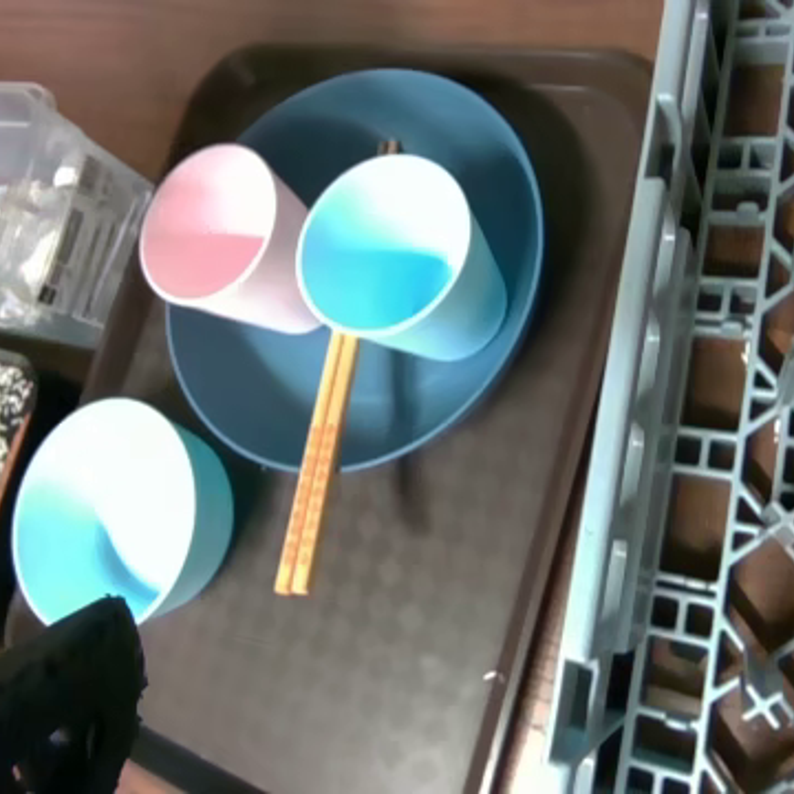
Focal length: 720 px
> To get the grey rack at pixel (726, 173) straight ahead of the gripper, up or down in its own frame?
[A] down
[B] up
B
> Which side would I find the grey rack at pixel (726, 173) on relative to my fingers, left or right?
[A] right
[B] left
A
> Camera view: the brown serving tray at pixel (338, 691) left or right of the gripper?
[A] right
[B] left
B
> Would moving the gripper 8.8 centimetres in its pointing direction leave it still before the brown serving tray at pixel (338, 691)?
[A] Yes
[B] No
A
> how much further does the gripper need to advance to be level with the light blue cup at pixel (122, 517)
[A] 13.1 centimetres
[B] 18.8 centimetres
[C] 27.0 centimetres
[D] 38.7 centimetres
C
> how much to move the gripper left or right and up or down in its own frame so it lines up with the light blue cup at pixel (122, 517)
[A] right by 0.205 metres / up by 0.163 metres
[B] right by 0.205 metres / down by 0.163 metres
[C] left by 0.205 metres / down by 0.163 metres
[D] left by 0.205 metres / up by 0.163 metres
C
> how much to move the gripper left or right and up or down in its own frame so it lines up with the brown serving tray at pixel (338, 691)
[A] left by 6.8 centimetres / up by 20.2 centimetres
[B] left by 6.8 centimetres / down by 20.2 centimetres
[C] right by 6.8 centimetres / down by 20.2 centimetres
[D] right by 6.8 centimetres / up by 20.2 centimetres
B
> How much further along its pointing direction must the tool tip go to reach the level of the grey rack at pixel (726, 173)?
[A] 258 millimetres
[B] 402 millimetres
A
